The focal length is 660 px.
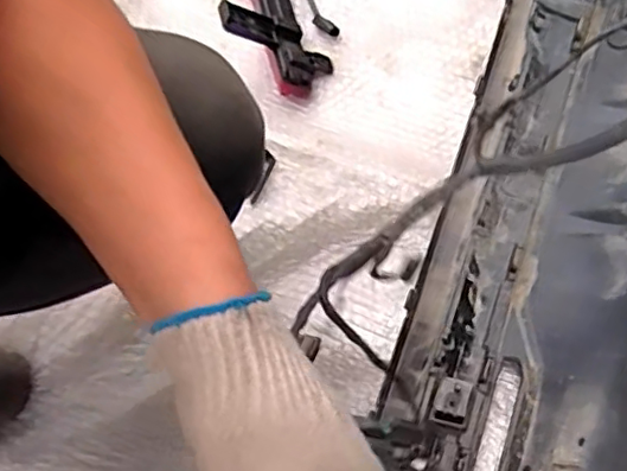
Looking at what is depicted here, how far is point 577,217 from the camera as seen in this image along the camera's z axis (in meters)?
0.59

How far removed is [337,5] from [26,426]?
1.780ft

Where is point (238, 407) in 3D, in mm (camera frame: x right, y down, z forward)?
(-27, 66, 253)

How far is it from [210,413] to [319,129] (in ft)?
1.58

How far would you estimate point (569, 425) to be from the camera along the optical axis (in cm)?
49.6

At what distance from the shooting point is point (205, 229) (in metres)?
0.30

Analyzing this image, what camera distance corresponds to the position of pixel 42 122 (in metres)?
0.33

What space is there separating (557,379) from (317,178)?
29.6 cm

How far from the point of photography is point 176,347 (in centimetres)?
27.4

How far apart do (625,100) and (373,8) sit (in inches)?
12.25

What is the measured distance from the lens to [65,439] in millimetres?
593

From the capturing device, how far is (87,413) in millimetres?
604

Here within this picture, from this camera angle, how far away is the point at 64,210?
340 mm

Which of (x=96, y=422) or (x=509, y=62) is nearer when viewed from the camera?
(x=96, y=422)

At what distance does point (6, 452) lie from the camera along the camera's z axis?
1.963 feet

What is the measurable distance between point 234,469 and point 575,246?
0.44m

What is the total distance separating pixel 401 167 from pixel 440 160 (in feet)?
0.15

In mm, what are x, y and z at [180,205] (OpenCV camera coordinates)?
(-53, -10, 302)

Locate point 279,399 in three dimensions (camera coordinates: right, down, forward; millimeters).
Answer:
(-12, 64, 258)
